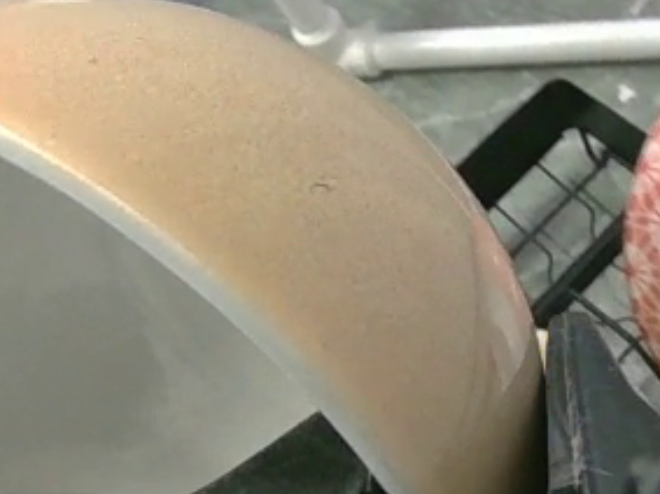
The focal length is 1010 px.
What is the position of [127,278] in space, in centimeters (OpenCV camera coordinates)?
(-3.1, 0.5, 16.9)

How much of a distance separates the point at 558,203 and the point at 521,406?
19.75 inches

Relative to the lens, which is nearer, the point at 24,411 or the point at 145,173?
the point at 145,173

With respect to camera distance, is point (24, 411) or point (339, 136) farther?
point (24, 411)

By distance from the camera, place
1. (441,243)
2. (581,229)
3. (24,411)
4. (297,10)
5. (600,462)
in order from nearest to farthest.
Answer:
(600,462), (441,243), (24,411), (581,229), (297,10)

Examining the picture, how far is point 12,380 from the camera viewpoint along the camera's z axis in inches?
6.70

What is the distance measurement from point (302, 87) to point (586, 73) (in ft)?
1.835

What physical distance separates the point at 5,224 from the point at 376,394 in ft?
0.294

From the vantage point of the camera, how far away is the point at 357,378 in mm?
87

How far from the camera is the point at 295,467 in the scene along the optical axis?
89 millimetres

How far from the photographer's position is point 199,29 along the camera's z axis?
0.356 ft

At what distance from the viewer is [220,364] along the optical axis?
0.171 metres

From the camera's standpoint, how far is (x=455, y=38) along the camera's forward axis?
2.166 feet

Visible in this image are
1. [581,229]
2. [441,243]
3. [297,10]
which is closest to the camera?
[441,243]

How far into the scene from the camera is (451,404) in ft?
0.312

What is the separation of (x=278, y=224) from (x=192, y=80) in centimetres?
1.8

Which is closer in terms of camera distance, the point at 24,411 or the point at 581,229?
the point at 24,411

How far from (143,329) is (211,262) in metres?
0.092

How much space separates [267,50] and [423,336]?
0.120 ft

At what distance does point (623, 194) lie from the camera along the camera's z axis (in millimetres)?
576

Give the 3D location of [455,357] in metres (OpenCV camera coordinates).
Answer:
(0.012, 0.011, 0.098)

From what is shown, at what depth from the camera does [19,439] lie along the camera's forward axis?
172mm

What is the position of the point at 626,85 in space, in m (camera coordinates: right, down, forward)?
(0.186, -0.102, 0.614)
